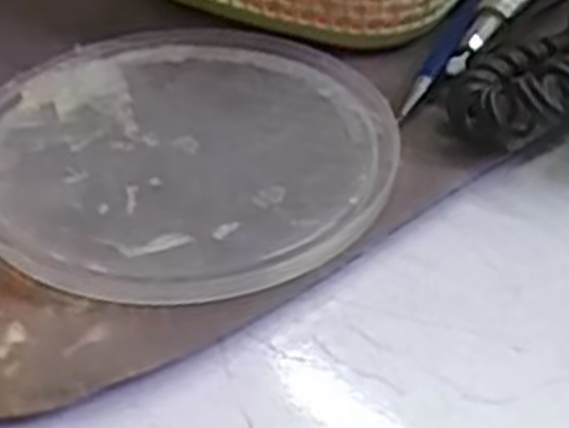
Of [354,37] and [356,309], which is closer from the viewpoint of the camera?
[356,309]

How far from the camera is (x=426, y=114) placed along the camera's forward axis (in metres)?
0.279

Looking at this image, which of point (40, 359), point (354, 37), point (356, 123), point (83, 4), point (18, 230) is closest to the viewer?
point (40, 359)

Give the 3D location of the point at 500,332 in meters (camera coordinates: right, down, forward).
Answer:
(0.047, 0.026, 0.220)

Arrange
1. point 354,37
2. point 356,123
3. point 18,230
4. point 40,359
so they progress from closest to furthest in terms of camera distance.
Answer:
point 40,359
point 18,230
point 356,123
point 354,37

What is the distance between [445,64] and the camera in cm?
28.2

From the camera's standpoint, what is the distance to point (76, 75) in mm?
282

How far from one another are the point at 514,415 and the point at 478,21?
0.130 meters

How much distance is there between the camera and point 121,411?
20.6 centimetres

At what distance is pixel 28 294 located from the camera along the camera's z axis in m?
0.231

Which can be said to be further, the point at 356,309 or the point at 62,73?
the point at 62,73

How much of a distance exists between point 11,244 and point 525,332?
116mm

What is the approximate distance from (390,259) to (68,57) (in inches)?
4.33

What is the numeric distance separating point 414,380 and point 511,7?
5.19 inches

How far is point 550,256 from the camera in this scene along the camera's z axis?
0.778 ft

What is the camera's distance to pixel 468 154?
260 mm

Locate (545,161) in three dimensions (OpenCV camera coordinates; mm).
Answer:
(69, -14, 268)

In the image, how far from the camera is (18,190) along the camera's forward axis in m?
0.254

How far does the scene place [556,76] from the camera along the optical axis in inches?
9.92

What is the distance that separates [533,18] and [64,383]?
175 millimetres

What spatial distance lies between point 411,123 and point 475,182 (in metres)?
0.027

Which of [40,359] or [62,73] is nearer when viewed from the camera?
[40,359]

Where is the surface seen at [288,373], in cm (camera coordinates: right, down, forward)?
(0.1, 3.3, 21.2)
